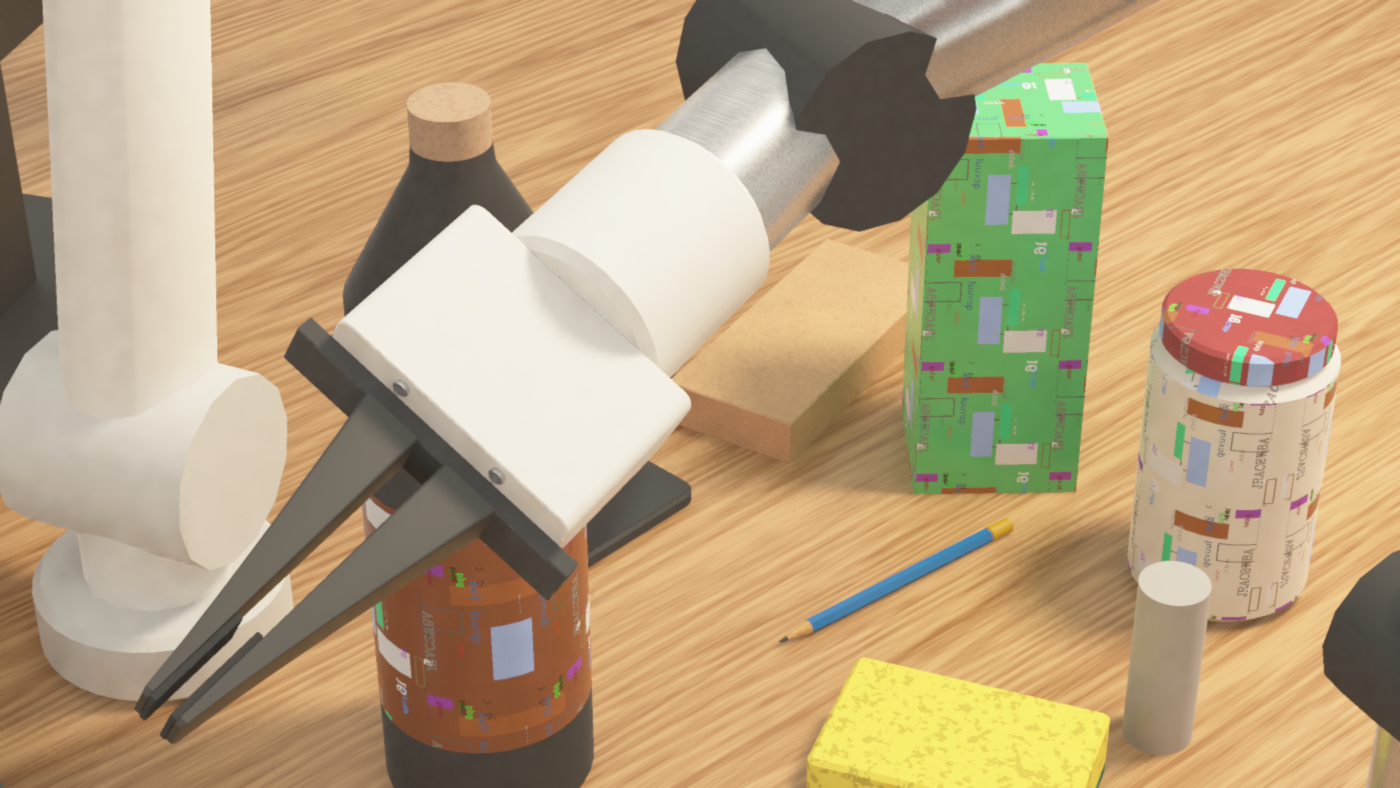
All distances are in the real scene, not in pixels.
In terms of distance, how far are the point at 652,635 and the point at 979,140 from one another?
0.26 meters

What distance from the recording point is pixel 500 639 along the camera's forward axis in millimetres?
1051

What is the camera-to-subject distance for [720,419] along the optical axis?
1.32 meters

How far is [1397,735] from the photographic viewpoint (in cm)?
91.6

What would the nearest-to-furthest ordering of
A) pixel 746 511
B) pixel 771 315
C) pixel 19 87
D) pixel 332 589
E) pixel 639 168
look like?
pixel 332 589 < pixel 639 168 < pixel 746 511 < pixel 771 315 < pixel 19 87

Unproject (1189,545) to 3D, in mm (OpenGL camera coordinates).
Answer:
(216, -67, -1188)

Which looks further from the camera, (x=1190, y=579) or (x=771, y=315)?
(x=771, y=315)

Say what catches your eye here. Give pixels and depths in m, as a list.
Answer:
- cylinder (1166,657): 1.109 m
- box (1007,293): 1.229 m

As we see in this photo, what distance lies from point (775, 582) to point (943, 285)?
156 millimetres

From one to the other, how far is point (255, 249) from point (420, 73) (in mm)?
220

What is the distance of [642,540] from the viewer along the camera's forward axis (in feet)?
4.15

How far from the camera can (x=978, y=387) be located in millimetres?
1257

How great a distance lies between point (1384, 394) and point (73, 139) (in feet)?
2.20

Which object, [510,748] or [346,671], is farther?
[346,671]

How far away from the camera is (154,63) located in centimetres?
105.2

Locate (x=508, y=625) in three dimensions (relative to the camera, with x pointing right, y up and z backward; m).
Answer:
(-0.074, -0.090, -1.048)

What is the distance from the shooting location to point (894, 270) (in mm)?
1415

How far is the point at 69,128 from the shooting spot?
3.498ft
